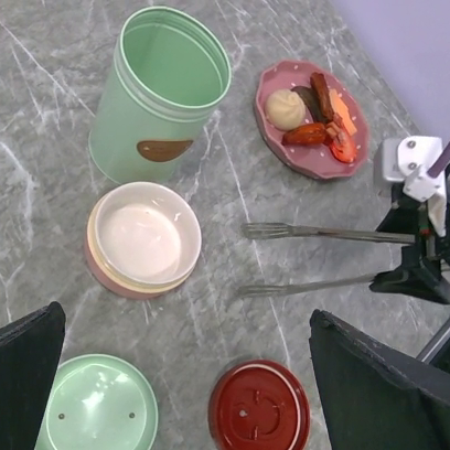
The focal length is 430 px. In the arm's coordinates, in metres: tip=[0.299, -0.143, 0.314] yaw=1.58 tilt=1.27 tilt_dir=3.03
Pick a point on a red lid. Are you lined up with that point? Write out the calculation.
Red lid: at (259, 407)
Going straight down, the gripper lands at: (77, 388)
Gap right in the picture ≈ 0.197 m
Gap up in the picture ≈ -0.008 m
Picture right, in the arm's axes = (cos(yaw), sin(yaw)) = (cos(1.58), sin(1.58)) = (-0.009, 1.000)
Picture up, in the arm's axes = (-sin(yaw), cos(yaw)) = (-1.000, -0.009)
Move = gap right × picture right + gap up × picture up = 0.197 × (-0.009, 1.000) + (-0.008) × (-1.000, -0.009) = (0.006, 0.197) m
Goal = tip + move = (0.299, -0.143) + (0.006, 0.197) = (0.305, 0.054) m
Distance to move = √(0.006² + 0.197²) = 0.197 m
Lined up (within 0.02 m)? 0.197 ≥ 0.02, so no
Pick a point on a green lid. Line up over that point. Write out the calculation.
Green lid: at (99, 421)
Going straight down, the gripper lands at: (77, 388)
Gap right in the picture ≈ 0.025 m
Gap up in the picture ≈ -0.028 m
Picture right, in the arm's axes = (cos(yaw), sin(yaw)) = (cos(1.58), sin(1.58)) = (-0.009, 1.000)
Picture up, in the arm's axes = (-sin(yaw), cos(yaw)) = (-1.000, -0.009)
Move = gap right × picture right + gap up × picture up = 0.025 × (-0.009, 1.000) + (-0.028) × (-1.000, -0.009) = (0.028, 0.025) m
Goal = tip + move = (0.299, -0.143) + (0.028, 0.025) = (0.327, -0.118) m
Distance to move = √(0.028² + 0.025²) = 0.038 m
Lined up to begin with (within 0.02 m)? 0.038 ≥ 0.02, so no
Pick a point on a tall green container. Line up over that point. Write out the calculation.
Tall green container: at (168, 79)
Going straight down, the gripper lands at: (77, 388)
Gap right in the picture ≈ 0.046 m
Gap up in the picture ≈ 0.311 m
Picture right, in the arm's axes = (cos(yaw), sin(yaw)) = (cos(1.58), sin(1.58)) = (-0.009, 1.000)
Picture up, in the arm's axes = (-sin(yaw), cos(yaw)) = (-1.000, -0.009)
Move = gap right × picture right + gap up × picture up = 0.046 × (-0.009, 1.000) + 0.311 × (-1.000, -0.009) = (-0.311, 0.043) m
Goal = tip + move = (0.299, -0.143) + (-0.311, 0.043) = (-0.012, -0.100) m
Distance to move = √((-0.311)² + 0.043²) = 0.314 m
Lined up to begin with (within 0.02 m)? 0.314 ≥ 0.02, so no
